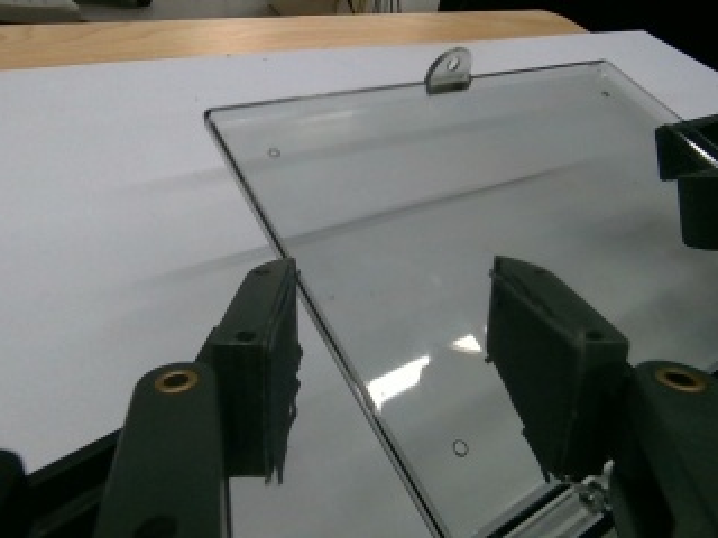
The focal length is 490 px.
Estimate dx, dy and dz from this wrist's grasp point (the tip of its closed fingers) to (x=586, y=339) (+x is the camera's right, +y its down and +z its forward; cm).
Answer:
(2.6, 0.4, -4.2)

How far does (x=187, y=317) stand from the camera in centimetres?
15.0

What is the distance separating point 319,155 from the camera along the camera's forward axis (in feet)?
0.722

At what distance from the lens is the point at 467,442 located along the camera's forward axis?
140 millimetres

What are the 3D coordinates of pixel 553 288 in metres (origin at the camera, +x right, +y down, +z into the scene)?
(0.034, 0.003, 0.086)

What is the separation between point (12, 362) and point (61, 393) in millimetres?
18

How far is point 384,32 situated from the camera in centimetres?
38.6

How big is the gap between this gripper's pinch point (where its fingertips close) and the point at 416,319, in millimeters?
57

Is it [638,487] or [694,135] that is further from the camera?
[694,135]

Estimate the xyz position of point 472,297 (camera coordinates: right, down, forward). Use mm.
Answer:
(42, 10, 181)

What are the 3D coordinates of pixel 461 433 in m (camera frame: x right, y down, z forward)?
(0.029, 0.048, 0.141)

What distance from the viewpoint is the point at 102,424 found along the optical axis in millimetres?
122

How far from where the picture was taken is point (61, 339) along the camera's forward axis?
0.135m

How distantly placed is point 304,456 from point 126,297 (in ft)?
0.244

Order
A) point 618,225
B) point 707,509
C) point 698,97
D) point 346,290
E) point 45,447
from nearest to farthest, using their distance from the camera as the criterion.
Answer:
1. point 707,509
2. point 45,447
3. point 346,290
4. point 618,225
5. point 698,97

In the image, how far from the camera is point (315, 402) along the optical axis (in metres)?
0.140

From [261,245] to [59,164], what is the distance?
0.087 metres

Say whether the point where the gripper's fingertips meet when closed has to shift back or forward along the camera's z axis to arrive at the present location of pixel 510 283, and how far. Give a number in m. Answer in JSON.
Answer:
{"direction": "back", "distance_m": 0.024}

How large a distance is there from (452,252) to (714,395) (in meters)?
0.135

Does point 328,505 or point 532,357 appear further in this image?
point 328,505

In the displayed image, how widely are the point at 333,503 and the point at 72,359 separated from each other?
0.267 feet

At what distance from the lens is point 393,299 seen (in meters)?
0.172

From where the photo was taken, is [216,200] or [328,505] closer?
[328,505]

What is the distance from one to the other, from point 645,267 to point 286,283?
0.186 metres

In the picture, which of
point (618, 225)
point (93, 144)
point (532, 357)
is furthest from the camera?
point (618, 225)

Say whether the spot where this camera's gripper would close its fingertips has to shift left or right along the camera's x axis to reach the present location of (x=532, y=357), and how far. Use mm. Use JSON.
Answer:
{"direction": "right", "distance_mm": 22}

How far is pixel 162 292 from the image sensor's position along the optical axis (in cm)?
15.4
